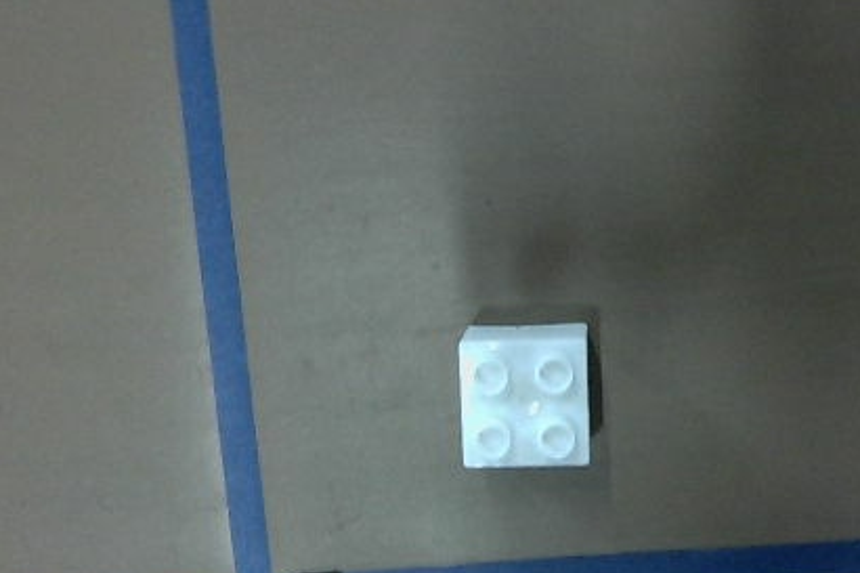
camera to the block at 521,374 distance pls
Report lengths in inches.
around 9.5 inches

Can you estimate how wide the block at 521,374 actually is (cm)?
around 3.1 centimeters

